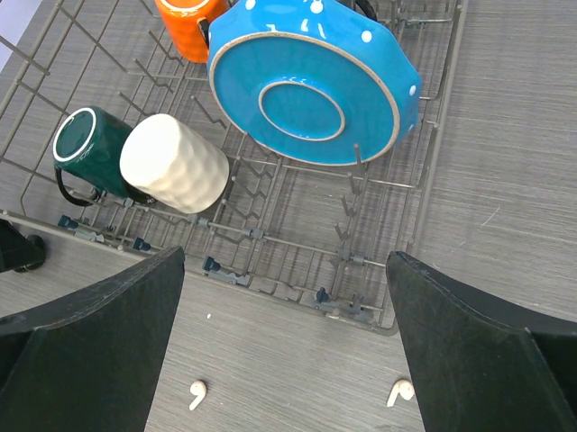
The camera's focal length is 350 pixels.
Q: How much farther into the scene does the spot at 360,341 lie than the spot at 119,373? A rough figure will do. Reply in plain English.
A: Just about 11 inches.
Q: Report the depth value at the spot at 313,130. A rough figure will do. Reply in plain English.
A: Close to 13 inches.
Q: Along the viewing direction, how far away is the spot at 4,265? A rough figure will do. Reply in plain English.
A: Its depth is about 17 inches.
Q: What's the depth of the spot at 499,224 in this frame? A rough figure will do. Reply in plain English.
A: The depth is 15 inches.
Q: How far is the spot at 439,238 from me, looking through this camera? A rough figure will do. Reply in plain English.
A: Its depth is about 15 inches.
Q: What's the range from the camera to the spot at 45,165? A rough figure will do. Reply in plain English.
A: 22 inches from the camera.
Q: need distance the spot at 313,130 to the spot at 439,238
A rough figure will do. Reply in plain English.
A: Around 7 inches, point to point.
